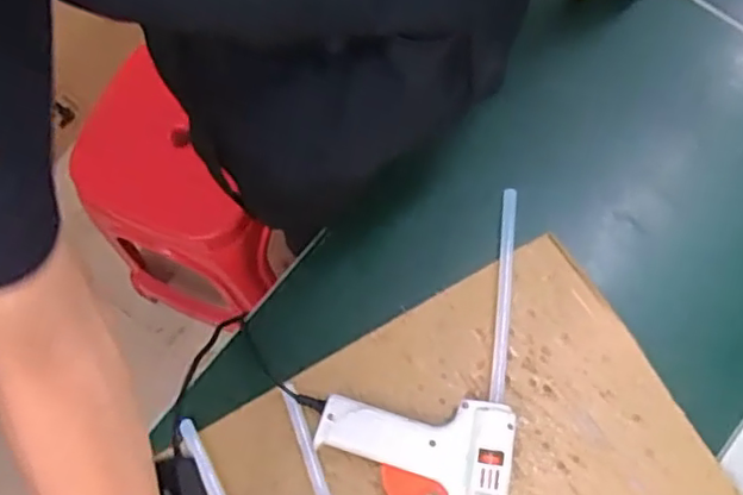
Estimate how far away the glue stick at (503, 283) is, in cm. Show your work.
Opposite edges: (511, 188), (496, 404)
True size ~ 19.4 cm
Apparent size = sqrt((511 - 496)**2 + (404 - 188)**2) = 217 px
Focal length ~ 720 px
Depth = focal length * true size / apparent size = 720 * 19.4 / 217 = 64.4 cm
